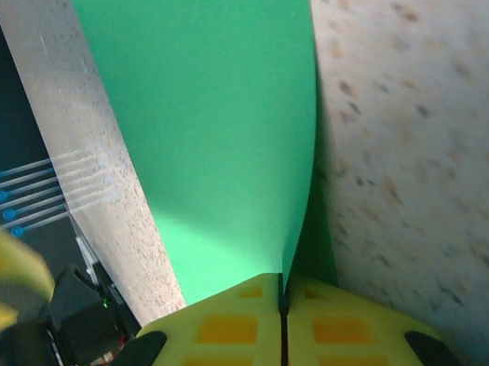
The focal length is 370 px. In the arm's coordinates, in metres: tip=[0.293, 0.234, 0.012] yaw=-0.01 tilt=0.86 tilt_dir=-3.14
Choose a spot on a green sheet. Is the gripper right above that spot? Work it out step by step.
Green sheet: pixel (197, 27)
Where the gripper would land: (302, 280)
Gap right in the image ≈ -0.039 m
Gap up in the image ≈ 0.061 m
Image right, in the arm's axes = (cos(yaw), sin(yaw)) = (cos(-0.01), sin(-0.01)) = (1.000, -0.010)
Image up, in the arm's axes = (-sin(yaw), cos(yaw)) = (0.010, 1.000)
Move = gap right × image right + gap up × image up = -0.039 × (1.000, -0.010) + 0.061 × (0.010, 1.000) = (-0.038, 0.061) m
New position = tip + move = (0.293, 0.234) + (-0.038, 0.061) = (0.255, 0.295) m
Distance to move = √((-0.038)² + 0.061²) = 0.072 m
Lined up (within 0.02 m)? 0.072 ≥ 0.02, so no
